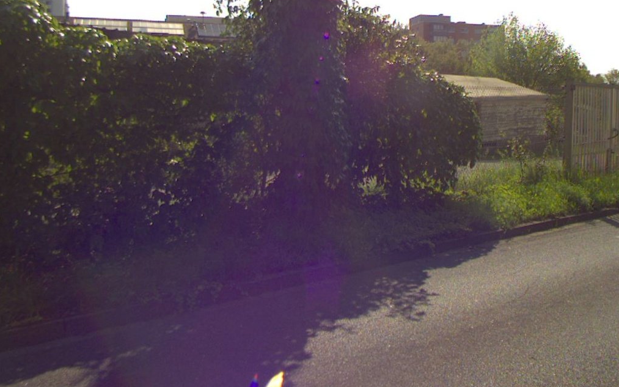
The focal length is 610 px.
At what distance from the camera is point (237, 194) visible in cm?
675

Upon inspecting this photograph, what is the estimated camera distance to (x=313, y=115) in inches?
264

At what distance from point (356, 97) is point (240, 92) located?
1.89m

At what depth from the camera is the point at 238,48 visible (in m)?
7.15

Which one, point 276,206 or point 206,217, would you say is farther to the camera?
point 276,206

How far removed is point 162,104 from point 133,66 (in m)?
0.50

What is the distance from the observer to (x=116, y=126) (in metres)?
5.81

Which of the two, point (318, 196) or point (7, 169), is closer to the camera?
point (7, 169)

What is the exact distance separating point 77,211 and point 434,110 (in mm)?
5397

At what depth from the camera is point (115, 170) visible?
224 inches

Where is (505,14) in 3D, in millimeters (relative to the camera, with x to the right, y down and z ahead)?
(12392, -10825, 37435)

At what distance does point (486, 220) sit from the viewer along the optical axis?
817cm

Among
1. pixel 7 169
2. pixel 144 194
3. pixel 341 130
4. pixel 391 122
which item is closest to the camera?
pixel 7 169

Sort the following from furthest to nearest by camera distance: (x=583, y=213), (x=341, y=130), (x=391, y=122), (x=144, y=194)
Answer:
(x=583, y=213), (x=391, y=122), (x=341, y=130), (x=144, y=194)

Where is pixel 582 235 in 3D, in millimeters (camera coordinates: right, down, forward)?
(3745, 545, 8481)

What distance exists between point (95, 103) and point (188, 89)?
1.08 meters

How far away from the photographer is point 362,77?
7898 millimetres

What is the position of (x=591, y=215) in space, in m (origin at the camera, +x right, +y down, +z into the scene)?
(4.53, 0.33, 9.88)

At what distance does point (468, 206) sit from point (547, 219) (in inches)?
53.4

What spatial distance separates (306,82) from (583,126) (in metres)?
8.12

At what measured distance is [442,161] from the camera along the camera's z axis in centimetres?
894

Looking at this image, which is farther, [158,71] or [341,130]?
[341,130]

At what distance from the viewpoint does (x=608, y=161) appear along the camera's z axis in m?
13.1
